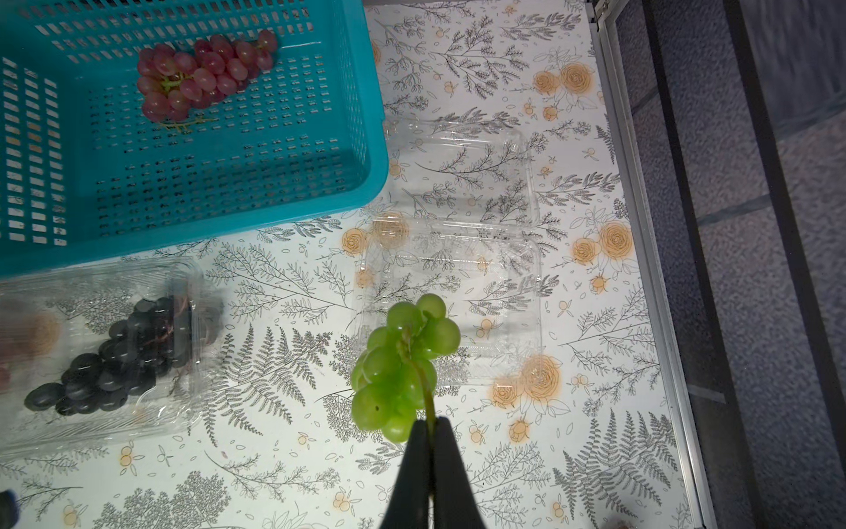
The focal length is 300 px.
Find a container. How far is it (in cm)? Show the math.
Position in the image: (471, 263)
Edge pixels: (357, 291), (540, 314)
Size in the image = √((540 - 357)² + (314 - 291)²) = 184 px
Actual size ≈ 20.2 cm
Depth = focal length · actual size / size in the image = 300 · 20.2 / 184 = 32.9 cm
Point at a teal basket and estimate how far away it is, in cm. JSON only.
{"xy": [116, 186], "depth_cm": 31.3}
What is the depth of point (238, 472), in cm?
28.6
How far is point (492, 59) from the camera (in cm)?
36.8
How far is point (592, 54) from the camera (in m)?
0.381
